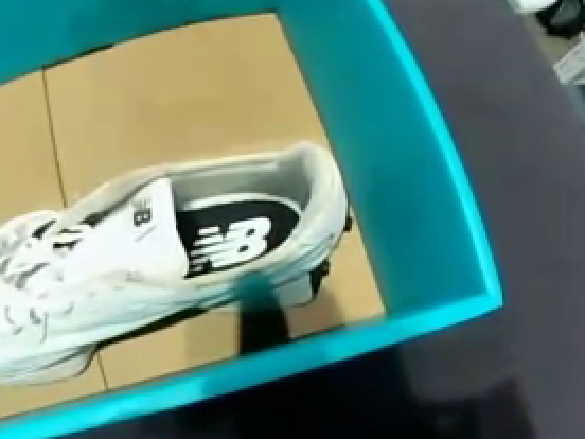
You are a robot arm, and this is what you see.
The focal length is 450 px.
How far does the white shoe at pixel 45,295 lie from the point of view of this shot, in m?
0.194 m

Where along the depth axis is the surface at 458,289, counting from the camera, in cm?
22.2 cm

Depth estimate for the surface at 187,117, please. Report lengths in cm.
34.2 cm

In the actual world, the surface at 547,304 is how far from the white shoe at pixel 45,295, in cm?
39.4 cm

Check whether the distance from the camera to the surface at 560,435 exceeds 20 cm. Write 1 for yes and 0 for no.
1

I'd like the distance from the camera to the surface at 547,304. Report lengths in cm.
35.8 cm

